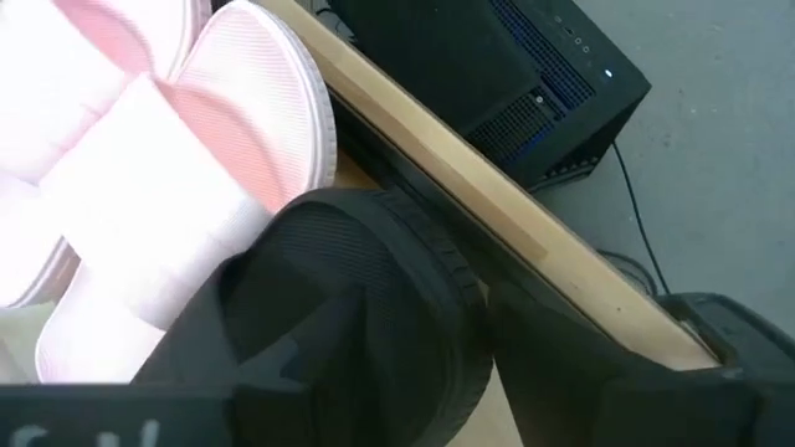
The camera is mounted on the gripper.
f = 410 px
<question>Reading across the image the way English is read, which one comes earlier, the pink slide at [163, 186] or the black slide at [360, 309]?
A: the black slide
B: the pink slide</question>
<answer>B: the pink slide</answer>
<question>Which direction should the black slide at [360, 309] be pushed, toward the camera or away from the camera, so it ends up the same distance from the lens as the pink slide at [163, 186]?
A: toward the camera
B: away from the camera</question>
<answer>B: away from the camera</answer>
<question>Would moving the pink slide at [163, 186] leftward in the camera view bring it horizontally closer to the black slide at [360, 309]?
A: no
B: yes</question>
<answer>A: no</answer>
